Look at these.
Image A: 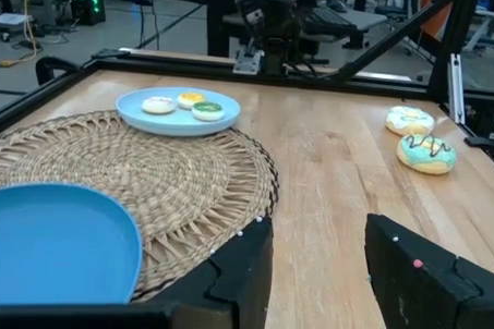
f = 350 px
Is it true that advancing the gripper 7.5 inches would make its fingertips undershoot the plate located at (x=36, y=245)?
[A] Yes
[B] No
[B] No
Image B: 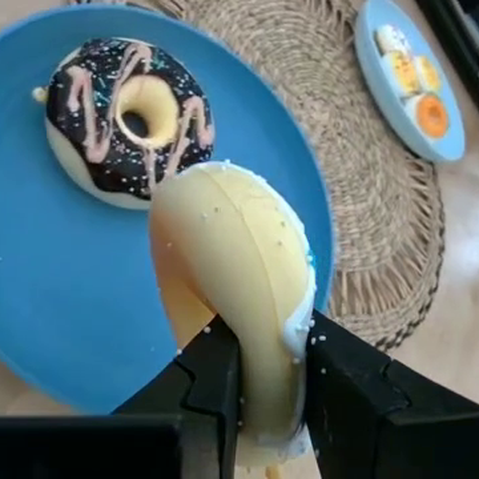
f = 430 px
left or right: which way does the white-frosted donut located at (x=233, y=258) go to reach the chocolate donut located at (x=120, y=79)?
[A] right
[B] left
[B] left
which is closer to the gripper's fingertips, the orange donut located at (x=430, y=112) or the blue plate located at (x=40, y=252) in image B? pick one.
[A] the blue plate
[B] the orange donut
[A] the blue plate
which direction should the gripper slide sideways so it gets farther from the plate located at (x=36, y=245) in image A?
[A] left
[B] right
[B] right
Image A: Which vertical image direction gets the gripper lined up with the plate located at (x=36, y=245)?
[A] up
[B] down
[B] down
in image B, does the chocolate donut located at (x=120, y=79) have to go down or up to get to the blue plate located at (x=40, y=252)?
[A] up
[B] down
[B] down
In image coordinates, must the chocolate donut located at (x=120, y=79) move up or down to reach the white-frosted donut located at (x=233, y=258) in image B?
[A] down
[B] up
[A] down
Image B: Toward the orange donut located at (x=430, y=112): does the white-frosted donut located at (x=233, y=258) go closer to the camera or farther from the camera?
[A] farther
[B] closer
[A] farther
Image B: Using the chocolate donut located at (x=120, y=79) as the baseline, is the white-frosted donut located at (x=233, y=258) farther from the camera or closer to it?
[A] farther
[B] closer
[B] closer
